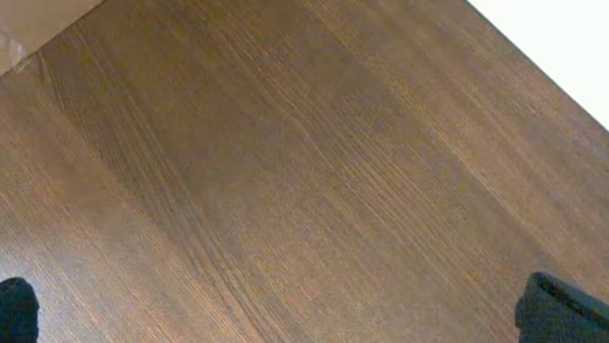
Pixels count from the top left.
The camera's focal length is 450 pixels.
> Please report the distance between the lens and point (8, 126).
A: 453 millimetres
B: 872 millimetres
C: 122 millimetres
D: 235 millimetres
A
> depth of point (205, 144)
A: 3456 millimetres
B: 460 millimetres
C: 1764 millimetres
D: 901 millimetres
B
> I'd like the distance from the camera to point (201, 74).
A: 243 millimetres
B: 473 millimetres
B
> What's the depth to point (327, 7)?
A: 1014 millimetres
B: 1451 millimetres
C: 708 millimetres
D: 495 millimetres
D
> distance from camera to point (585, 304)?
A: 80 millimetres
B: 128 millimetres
A
